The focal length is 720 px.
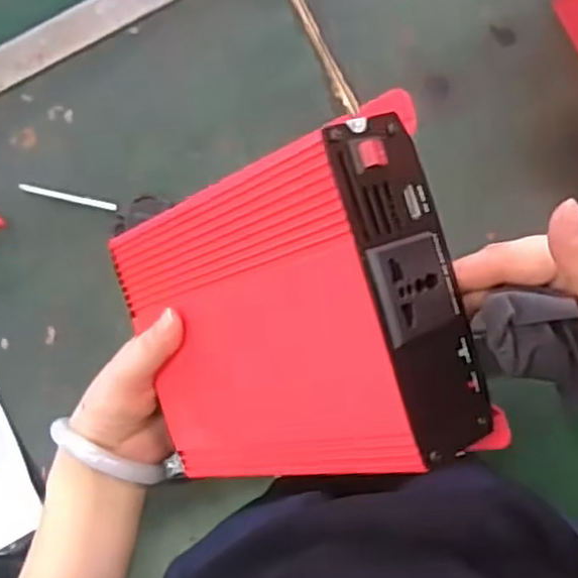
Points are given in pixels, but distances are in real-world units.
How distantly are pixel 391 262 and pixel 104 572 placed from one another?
9.98 inches

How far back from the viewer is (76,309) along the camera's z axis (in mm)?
646

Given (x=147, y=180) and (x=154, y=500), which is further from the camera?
(x=147, y=180)

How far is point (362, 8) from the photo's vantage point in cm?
66.6

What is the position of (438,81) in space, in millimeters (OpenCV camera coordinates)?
(131, -183, 661)

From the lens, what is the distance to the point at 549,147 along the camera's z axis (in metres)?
0.66

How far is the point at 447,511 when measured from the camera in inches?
17.16

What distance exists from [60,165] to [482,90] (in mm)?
387

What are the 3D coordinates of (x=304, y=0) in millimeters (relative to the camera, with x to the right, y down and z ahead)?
(12, -256, 667)

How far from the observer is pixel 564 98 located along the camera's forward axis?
25.75 inches

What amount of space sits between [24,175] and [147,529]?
1.112 ft

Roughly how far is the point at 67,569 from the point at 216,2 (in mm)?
509

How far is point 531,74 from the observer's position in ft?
2.15

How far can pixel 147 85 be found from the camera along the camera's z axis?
668 mm

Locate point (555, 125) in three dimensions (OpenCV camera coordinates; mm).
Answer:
(235, -143, 658)

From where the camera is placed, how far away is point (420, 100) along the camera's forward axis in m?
0.66

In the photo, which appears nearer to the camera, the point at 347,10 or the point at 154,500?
the point at 154,500

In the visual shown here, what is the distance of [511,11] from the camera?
0.65m

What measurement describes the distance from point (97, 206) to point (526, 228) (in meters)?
0.39

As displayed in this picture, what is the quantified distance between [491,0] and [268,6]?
0.640 ft
